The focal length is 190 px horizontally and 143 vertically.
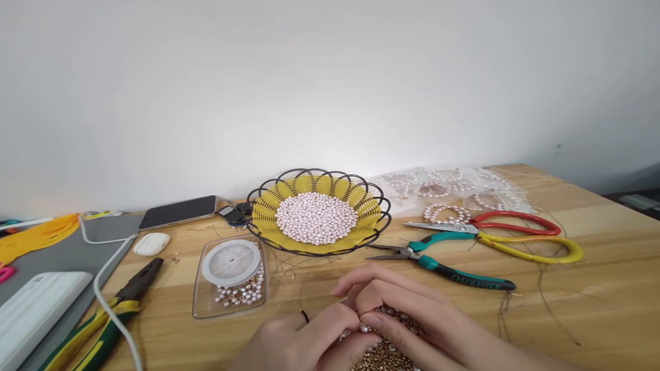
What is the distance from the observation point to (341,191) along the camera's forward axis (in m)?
0.355

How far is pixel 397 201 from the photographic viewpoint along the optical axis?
374 millimetres

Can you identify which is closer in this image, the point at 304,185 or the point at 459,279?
the point at 459,279

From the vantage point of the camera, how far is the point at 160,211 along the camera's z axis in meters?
0.322

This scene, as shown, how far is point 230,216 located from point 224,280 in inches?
5.55

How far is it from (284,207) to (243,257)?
0.127 meters

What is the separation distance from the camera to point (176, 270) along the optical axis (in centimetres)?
23.7

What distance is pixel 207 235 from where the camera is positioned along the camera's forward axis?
29.3 centimetres

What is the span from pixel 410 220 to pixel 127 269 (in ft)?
1.571

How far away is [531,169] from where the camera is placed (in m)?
0.470

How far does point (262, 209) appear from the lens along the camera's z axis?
29.3cm

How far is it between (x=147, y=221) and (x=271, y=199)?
27.3cm

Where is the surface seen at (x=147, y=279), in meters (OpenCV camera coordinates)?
(-0.258, 0.178, 0.210)

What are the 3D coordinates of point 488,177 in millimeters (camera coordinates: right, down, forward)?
(289, -18, 415)

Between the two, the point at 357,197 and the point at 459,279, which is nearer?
the point at 459,279

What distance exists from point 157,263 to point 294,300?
21.7 cm

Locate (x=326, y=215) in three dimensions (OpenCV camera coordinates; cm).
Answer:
(-0.7, 6.6, 31.2)

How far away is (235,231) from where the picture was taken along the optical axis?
11.71 inches

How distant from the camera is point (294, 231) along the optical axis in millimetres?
280

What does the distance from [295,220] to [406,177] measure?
0.253m
